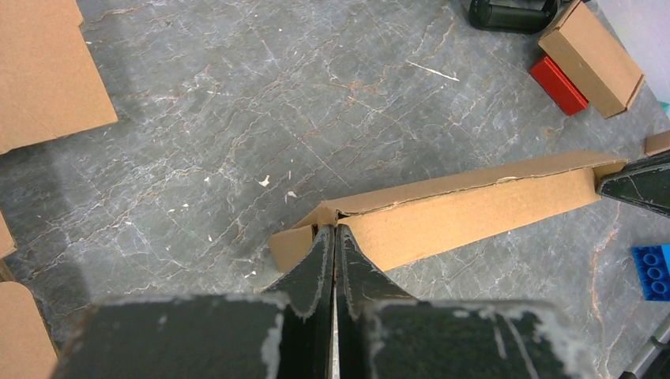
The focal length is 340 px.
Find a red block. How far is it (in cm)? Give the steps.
Location: (547, 74)
Edge pixels: (538, 62), (579, 111)
Span in pixels = sqrt((579 - 538)^2 + (111 - 62)^2) = 64 px
Physical span ≈ 8.1 cm
Depth = focal length * physical span / span in pixels = 340 * 8.1 / 64 = 43.0 cm
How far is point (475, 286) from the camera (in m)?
0.333
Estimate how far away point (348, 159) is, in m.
0.321
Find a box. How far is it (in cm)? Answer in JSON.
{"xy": [412, 220], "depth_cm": 17.6}
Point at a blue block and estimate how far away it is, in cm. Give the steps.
Location: (649, 256)
Edge pixels: (651, 245), (651, 300)
Span in pixels = 300 - 245 = 55 px
Physical span ≈ 6.5 cm
Depth = focal length * physical span / span in pixels = 340 * 6.5 / 55 = 40.2 cm
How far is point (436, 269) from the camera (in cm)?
32.4
